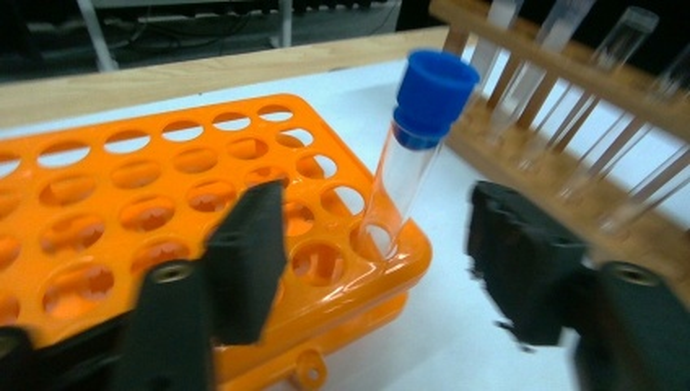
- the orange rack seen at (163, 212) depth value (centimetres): 12.8
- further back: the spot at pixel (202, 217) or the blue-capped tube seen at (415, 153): spot at pixel (202, 217)
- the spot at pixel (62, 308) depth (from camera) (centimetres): 10.0
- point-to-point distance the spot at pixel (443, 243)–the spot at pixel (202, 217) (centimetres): 12.8
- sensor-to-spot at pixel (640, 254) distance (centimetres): 18.8
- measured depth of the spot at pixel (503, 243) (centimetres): 8.2
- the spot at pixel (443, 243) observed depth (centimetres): 19.6
